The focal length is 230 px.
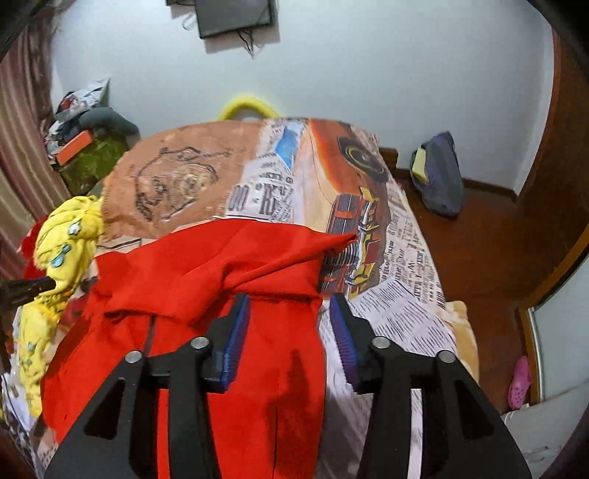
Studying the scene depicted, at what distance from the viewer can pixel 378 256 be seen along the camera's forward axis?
34.9 cm

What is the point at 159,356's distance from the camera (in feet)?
0.225

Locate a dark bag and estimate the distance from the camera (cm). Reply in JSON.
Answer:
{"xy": [438, 177], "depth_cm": 101.5}

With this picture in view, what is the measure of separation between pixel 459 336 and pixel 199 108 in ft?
5.031

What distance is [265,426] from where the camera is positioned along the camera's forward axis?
0.531 feet

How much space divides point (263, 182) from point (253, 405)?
14.10 inches

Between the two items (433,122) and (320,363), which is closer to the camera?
(320,363)

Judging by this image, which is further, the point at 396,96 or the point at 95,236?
the point at 396,96

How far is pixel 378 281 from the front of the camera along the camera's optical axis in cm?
31.0

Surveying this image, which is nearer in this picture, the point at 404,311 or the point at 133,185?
the point at 404,311

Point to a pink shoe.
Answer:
[519, 380]

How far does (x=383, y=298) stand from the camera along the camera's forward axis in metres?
0.277

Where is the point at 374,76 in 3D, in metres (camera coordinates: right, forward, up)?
(0.462, 0.893, 0.878)

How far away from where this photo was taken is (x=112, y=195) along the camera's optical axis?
0.446m

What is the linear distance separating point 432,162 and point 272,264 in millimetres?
1217

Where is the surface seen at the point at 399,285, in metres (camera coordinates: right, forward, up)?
(0.163, 0.298, -0.061)

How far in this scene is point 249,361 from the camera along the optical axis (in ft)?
0.693

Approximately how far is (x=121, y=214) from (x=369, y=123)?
127.4cm

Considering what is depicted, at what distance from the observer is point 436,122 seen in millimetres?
999
